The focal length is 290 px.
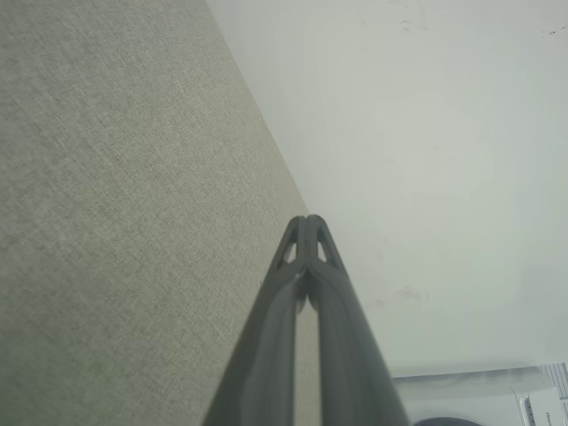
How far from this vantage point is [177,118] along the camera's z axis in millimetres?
235

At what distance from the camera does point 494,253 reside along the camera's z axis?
72.7 centimetres

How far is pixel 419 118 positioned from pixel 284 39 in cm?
31.0

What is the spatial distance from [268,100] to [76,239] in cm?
53.1

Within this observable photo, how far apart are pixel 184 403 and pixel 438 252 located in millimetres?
751

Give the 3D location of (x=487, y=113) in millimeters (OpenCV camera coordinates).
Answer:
(412, -203, 535)

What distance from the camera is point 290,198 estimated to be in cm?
39.6

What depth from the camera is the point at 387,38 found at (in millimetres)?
501

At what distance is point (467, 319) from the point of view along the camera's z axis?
892 mm

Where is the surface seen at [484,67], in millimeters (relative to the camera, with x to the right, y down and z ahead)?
(375, -275, 490)

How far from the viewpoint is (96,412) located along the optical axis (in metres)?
0.151

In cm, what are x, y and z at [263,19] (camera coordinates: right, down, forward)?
(-3.8, -36.1, 53.1)

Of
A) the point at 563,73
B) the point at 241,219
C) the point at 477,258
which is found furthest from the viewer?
the point at 477,258

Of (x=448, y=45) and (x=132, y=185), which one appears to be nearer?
(x=132, y=185)

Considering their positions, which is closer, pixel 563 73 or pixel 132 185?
pixel 132 185

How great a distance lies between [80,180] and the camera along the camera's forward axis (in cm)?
16.2

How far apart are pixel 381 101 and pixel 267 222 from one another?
1.332 ft

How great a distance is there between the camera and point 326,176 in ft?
2.278

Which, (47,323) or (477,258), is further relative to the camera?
(477,258)

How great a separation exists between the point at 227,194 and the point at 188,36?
0.153m

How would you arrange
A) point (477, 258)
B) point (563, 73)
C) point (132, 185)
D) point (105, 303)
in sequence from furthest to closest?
point (477, 258) → point (563, 73) → point (132, 185) → point (105, 303)

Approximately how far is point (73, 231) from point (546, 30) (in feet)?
2.343

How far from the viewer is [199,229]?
230mm
